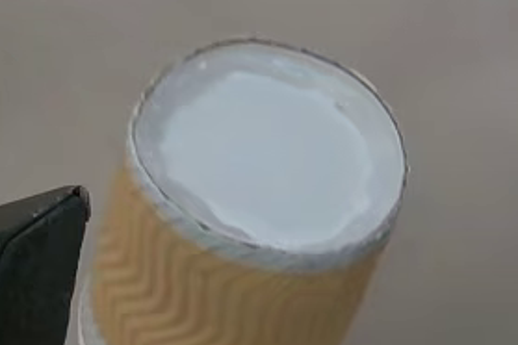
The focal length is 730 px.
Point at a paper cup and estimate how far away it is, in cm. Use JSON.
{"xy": [253, 206], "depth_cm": 12.9}
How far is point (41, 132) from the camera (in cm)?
22.4
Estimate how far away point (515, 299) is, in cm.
22.3
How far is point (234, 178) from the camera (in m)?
0.13
